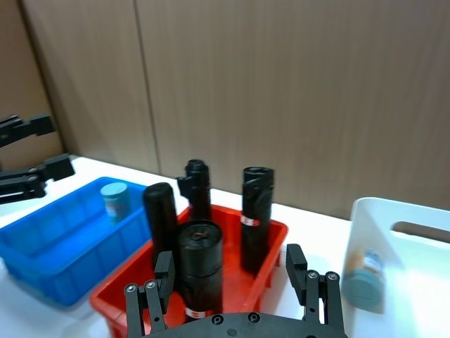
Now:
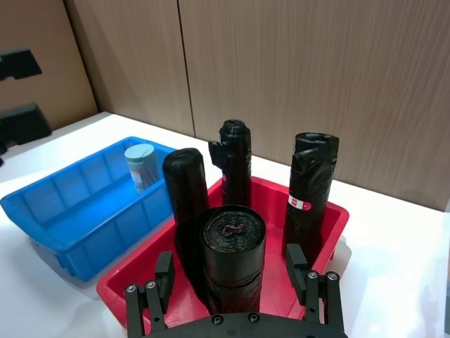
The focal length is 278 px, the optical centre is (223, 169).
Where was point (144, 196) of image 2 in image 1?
[122, 226]
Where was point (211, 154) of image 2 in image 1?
[179, 187]
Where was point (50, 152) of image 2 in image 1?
hidden
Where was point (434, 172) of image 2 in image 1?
[351, 193]
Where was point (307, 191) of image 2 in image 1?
[254, 211]
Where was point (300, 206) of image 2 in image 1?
[250, 223]
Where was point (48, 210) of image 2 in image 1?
[27, 246]
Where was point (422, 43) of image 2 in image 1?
[328, 100]
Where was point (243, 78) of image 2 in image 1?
[201, 124]
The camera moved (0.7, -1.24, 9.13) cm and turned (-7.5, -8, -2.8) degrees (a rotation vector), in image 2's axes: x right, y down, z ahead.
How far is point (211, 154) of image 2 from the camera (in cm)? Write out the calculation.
In image 1: (179, 187)
Lens distortion: small
Corrected for the turn = (179, 187) rotated by (7.5, 8, 2.8) degrees = (218, 149)
Disparity in x = 218 - 211 = 7 px, too small to triangulate
Depth ≈ 35.1 cm
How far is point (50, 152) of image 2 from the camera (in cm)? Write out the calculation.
In image 1: hidden, so can't triangulate
Depth ≈ 66.6 cm
